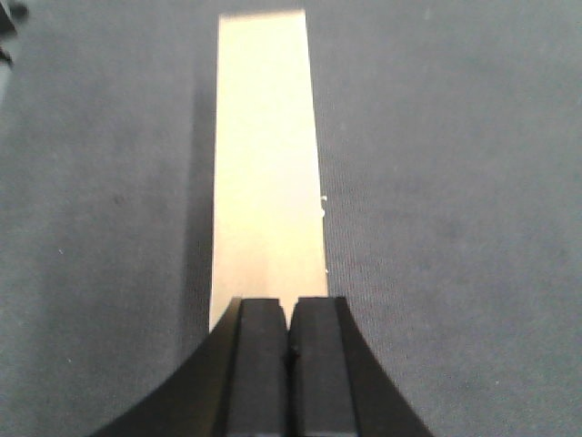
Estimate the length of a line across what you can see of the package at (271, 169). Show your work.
True size: about 5.4 cm
Edges: (215, 169), (318, 169)
Apparent size = 318 - 215 = 103 px
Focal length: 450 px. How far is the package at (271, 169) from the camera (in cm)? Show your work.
Depth = focal length * true size / apparent size = 450 * 5.4 / 103 = 23.6 cm
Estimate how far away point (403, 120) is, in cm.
43.5
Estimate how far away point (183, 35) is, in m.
0.48
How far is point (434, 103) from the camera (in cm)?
44.4
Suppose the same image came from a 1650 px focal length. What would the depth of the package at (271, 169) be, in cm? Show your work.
Depth = focal length * true size / apparent size = 1650 * 5.4 / 103 = 86.5 cm
